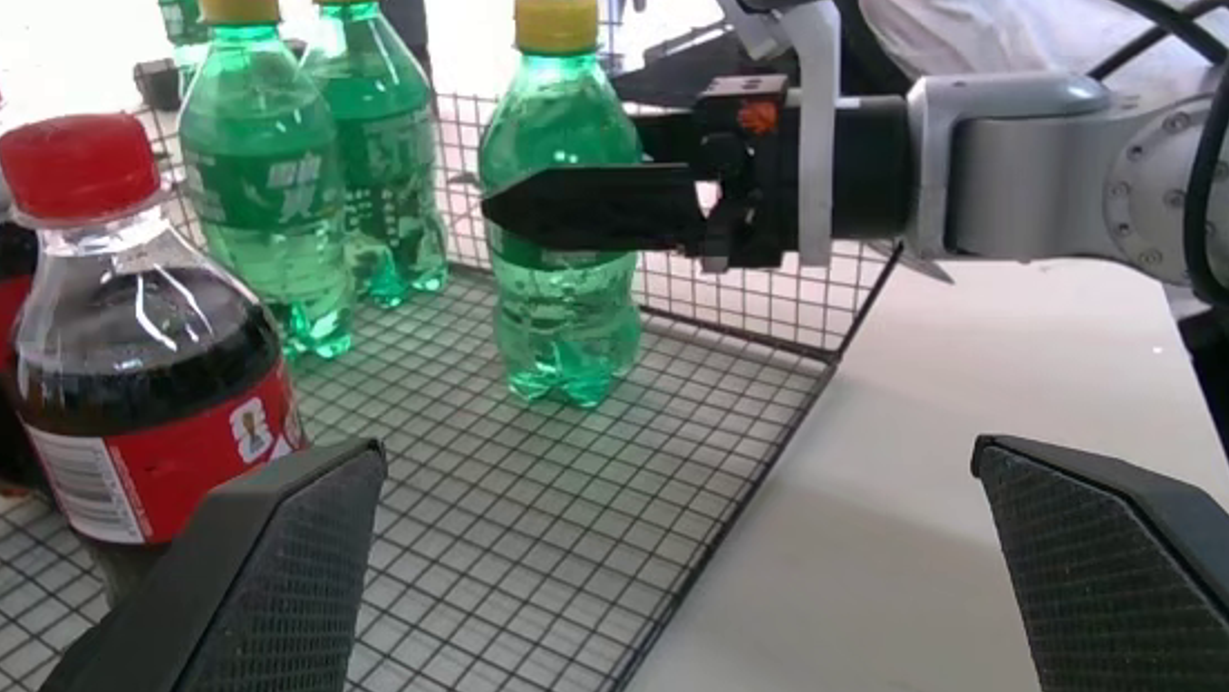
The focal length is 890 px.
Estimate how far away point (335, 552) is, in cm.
8.7
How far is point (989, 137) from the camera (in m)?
0.26
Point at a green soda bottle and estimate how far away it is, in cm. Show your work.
Pixel: (255, 121)
Edge pixels: (186, 175), (334, 157)
Size in pixels = sqrt((334 - 186)^2 + (175 - 157)^2) = 149 px
Physical size: about 5.8 cm
Distance = focal length * physical size / size in pixels = 890 * 5.8 / 149 = 34.6 cm
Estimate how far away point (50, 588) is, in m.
0.28
